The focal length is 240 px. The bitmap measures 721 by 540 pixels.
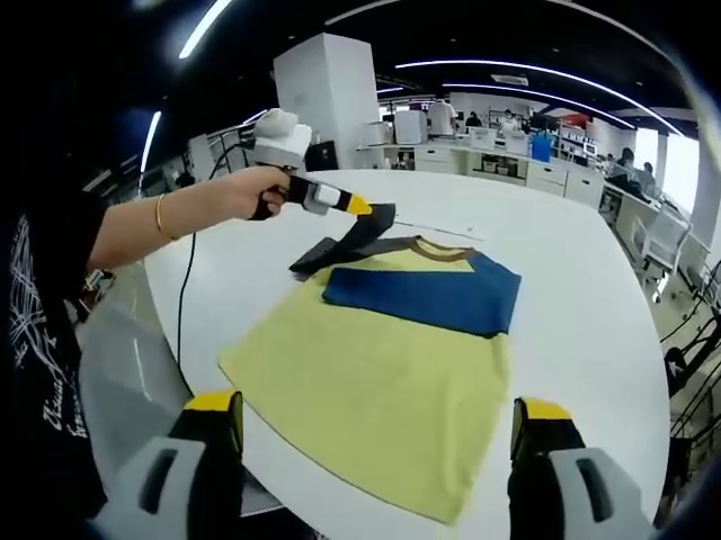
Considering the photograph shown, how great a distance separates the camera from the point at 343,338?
316 mm

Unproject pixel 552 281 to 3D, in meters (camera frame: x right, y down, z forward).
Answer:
(0.323, -0.010, 0.337)

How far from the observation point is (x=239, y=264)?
52.2 cm

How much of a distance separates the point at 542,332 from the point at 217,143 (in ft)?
23.82

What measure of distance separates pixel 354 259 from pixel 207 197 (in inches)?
11.87

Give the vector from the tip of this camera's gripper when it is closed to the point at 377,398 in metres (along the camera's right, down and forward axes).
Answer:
(-0.005, 0.069, 0.116)

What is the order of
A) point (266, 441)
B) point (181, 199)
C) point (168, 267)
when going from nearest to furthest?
1. point (181, 199)
2. point (266, 441)
3. point (168, 267)

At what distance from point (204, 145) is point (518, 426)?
283.33 inches

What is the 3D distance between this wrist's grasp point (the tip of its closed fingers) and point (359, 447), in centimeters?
13.4

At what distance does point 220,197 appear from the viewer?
0.20 meters

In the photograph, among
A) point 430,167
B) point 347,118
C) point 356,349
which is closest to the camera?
point 356,349

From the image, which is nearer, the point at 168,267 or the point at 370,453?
the point at 370,453

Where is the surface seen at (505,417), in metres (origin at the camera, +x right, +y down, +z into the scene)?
(0.142, 0.141, 0.198)

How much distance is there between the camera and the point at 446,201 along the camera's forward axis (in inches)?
25.83

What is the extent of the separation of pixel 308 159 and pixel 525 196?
2650 millimetres

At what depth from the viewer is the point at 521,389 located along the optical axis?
8.56 inches

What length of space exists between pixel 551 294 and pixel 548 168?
2024 mm

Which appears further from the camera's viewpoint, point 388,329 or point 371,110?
point 371,110

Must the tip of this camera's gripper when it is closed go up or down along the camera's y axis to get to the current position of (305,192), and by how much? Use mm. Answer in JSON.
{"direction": "up", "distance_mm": 165}

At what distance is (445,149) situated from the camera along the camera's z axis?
1998 mm

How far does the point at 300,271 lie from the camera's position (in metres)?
0.46

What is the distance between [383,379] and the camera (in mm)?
262

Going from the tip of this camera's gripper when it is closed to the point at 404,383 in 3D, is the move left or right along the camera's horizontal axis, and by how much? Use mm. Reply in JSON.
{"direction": "right", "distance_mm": 26}

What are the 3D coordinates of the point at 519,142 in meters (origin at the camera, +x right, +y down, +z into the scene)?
(1.378, -1.360, 1.596)

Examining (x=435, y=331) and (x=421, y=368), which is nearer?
(x=421, y=368)

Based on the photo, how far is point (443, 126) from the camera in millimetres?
2559

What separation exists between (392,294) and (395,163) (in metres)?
3.27
